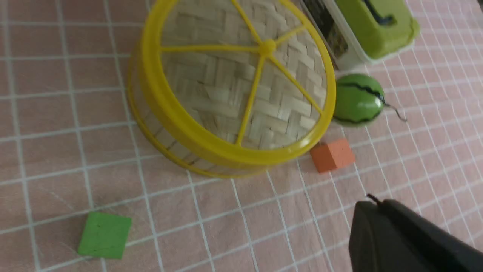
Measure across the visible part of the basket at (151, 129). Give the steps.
True span ≈ 22.5 cm
Edges: (126, 89), (336, 89)
Apparent span = 336 - 126 = 210 px
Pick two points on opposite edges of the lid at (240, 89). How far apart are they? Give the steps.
True span ≈ 22.4 cm
Edges: (126, 89), (336, 89)
Apparent span = 336 - 126 = 210 px
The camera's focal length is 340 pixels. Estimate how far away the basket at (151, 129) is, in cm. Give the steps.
Depth = focal length · true span / apparent span = 340 · 22.5 / 210 = 36.4 cm
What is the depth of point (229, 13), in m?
0.345
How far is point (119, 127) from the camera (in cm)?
34.1
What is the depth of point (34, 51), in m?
0.327
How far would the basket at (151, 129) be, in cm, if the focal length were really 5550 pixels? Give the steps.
Depth = focal length · true span / apparent span = 5550 · 22.5 / 210 = 594.6 cm
